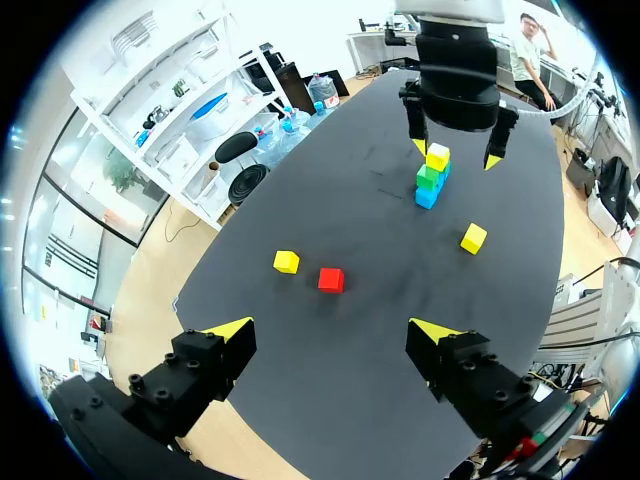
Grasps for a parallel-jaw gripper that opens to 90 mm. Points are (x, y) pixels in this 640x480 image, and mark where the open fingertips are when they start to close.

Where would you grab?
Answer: [[458, 233], [484, 249]]

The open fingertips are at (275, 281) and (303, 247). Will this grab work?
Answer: Yes

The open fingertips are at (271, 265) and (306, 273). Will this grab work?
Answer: Yes

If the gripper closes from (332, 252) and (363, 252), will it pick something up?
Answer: No

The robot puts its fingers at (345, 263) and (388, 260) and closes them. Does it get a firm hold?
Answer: No

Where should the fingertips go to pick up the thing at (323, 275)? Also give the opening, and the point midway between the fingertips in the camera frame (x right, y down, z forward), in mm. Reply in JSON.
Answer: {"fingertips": [[313, 275], [356, 289]], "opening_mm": 76, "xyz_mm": [6, 59, 325]}

